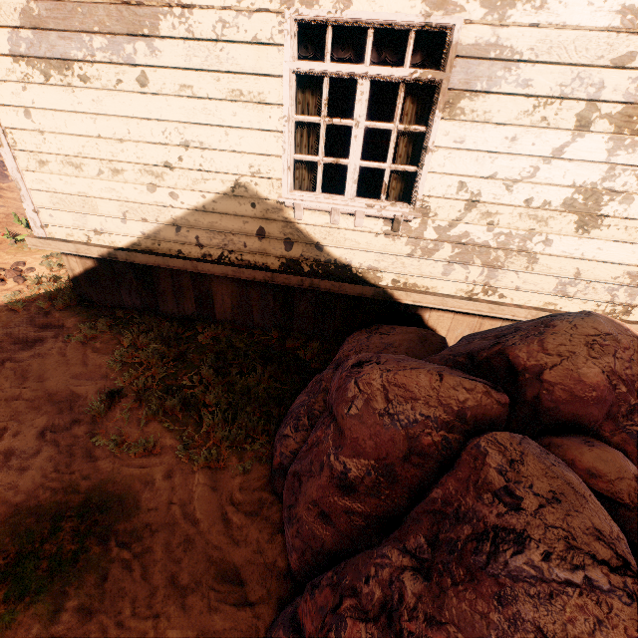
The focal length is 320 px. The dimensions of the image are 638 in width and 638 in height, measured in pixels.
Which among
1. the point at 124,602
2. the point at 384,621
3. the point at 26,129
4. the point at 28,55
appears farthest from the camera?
the point at 26,129

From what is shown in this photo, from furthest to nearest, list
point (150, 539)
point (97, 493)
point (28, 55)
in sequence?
point (28, 55) → point (97, 493) → point (150, 539)

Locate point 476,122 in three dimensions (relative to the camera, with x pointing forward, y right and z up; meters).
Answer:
(2.78, 1.37, 1.72)

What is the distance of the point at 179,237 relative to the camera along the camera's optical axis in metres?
3.87

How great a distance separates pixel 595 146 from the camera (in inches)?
107

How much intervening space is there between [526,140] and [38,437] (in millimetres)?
5145

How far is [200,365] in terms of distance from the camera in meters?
3.90

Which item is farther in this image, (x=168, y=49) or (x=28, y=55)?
(x=28, y=55)

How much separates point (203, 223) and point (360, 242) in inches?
72.1

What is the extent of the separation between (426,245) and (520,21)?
182 cm

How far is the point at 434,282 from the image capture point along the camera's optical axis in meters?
3.62

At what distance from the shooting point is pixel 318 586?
1662 millimetres

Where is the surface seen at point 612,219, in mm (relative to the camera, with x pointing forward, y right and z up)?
(2998, 2759, 932)

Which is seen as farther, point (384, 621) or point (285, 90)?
point (285, 90)

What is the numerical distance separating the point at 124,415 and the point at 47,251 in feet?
16.9

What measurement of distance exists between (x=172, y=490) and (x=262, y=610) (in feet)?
3.69

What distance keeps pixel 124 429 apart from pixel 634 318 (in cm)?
538

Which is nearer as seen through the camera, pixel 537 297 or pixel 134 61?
pixel 134 61

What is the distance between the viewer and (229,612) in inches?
79.4

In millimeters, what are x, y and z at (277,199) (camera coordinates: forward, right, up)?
(3332, -432, 1244)

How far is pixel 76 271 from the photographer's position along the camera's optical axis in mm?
4574

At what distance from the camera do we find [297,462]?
7.39ft

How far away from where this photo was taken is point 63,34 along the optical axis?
298 centimetres
